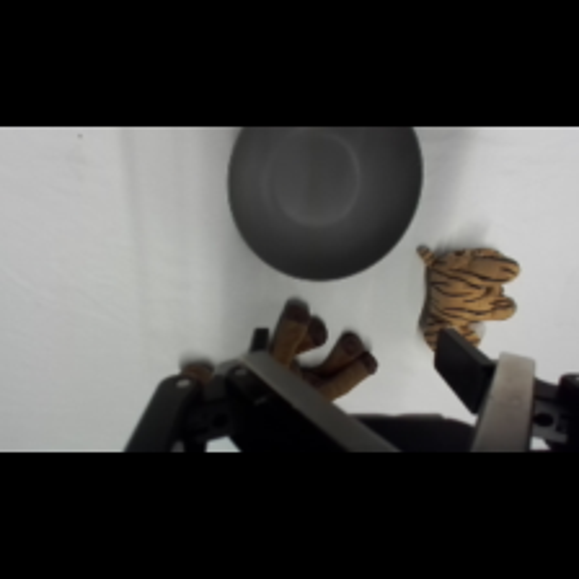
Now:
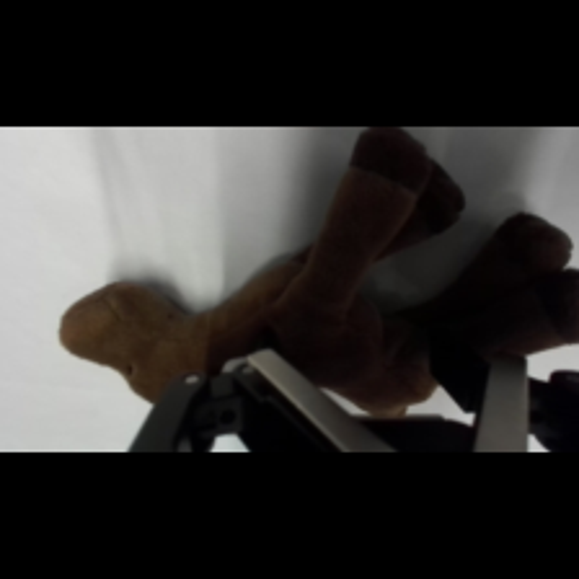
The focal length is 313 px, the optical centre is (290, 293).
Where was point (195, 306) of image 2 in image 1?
[220, 370]
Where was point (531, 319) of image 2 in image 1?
[343, 378]
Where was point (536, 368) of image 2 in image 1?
[362, 387]
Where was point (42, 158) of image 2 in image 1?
[158, 318]
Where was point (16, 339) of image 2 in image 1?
[131, 388]
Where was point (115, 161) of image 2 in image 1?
[190, 318]
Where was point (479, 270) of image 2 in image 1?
[330, 358]
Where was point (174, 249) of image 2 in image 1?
[212, 349]
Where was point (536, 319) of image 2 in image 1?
[344, 378]
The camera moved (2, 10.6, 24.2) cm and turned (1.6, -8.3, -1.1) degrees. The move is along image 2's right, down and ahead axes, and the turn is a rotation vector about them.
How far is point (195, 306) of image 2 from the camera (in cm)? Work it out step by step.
Same point in image 1: (220, 370)
Lens distortion: small
Corrected for the turn = (220, 370) rotated by (-1.6, 8.3, 1.1) degrees = (265, 377)
Disparity in y = 377 − 306 = 71 px
Pixels from centre = 377 − 293 = 84 px
Depth = (focal length × move down − pixels from centre × move ahead) ÷ disparity = (313 × 10.6 − 84 × 24.2) ÷ 71 = (3317.8 − 2032.8) ÷ 71 = 1285 ÷ 71 = 18.1 cm
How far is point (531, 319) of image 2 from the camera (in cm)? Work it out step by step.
Same point in image 1: (343, 378)
Lens distortion: small
Corrected for the turn = (343, 378) rotated by (-1.6, 8.3, 1.1) degrees = (390, 392)
Disparity in x = 390 − 531 = -141 px
Pixels from centre = 390 − 290 = 100 px
Depth = (focal length × move right − pixels from centre × move ahead) ÷ disparity = (313 × 2 − 100 × 24.2) ÷ (-141) = (626 − 2420) ÷ (-141) = -1794 ÷ (-141) = 12.7 cm
